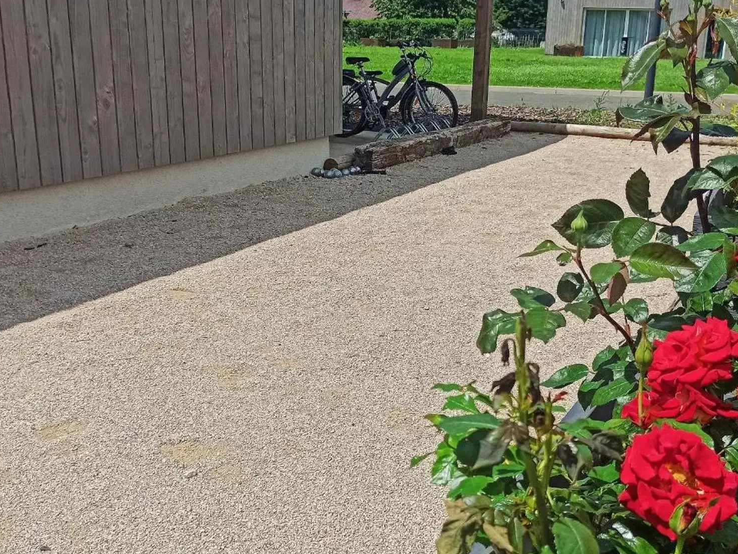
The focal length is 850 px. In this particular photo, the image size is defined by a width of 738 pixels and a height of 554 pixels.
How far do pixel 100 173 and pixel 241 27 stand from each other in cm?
176

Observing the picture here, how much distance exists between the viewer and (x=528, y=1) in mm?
52059

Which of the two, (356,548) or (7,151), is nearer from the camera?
(356,548)

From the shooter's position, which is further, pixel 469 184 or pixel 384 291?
pixel 469 184

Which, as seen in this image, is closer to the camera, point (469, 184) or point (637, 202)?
point (637, 202)

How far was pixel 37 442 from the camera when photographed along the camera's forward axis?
8.86 feet

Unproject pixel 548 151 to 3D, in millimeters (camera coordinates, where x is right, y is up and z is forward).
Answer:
(1905, 1333, 8969)

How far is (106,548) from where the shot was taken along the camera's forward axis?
216 centimetres

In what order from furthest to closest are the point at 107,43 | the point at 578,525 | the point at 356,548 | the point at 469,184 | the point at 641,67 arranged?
the point at 469,184
the point at 107,43
the point at 356,548
the point at 641,67
the point at 578,525

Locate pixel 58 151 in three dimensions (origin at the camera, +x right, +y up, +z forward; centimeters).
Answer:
(-179, 73, 507)

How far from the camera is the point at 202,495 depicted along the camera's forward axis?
2.41 m

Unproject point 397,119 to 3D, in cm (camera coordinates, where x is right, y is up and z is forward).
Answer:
(33, 178, 968)

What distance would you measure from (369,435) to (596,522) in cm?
172

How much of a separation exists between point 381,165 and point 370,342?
171 inches

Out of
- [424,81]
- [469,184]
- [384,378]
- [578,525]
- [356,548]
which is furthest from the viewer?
[424,81]

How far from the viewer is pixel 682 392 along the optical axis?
1023 millimetres

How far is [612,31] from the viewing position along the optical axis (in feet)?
122

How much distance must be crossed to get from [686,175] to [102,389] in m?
2.27

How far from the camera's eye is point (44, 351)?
341 cm

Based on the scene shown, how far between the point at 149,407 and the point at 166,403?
6cm

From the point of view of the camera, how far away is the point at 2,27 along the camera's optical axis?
466cm

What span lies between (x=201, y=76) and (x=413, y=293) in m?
2.75

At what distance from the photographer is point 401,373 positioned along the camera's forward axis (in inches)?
128
